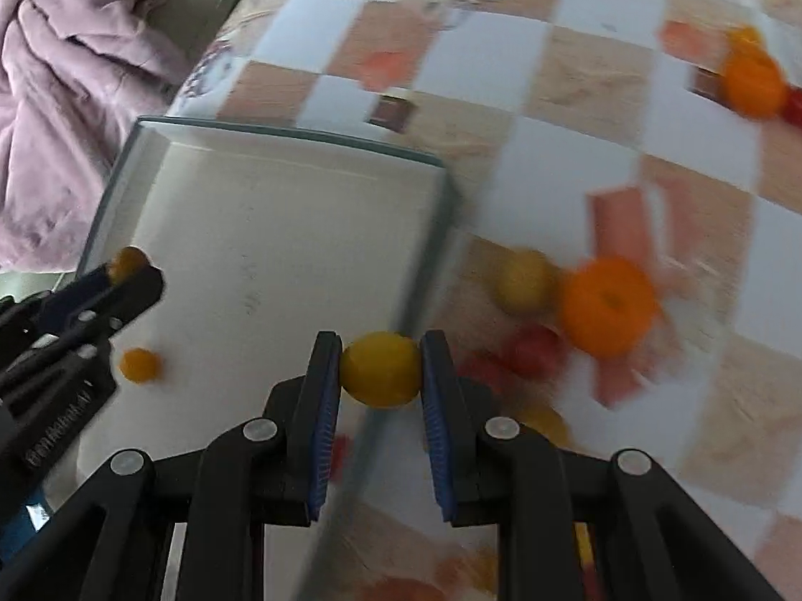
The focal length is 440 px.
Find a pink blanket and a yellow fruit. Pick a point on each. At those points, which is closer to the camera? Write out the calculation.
Pink blanket: at (19, 61), depth ≈ 40.9 cm
Yellow fruit: at (382, 361), depth ≈ 10.8 cm
Compare the depths: 10.8 < 40.9
Closer to the camera: yellow fruit
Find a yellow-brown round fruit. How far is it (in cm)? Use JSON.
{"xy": [138, 365], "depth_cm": 21.7}
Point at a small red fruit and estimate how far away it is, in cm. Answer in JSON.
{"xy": [533, 352], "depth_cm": 15.5}
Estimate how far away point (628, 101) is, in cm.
18.6
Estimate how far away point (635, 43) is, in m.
0.19
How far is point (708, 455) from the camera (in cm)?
12.7
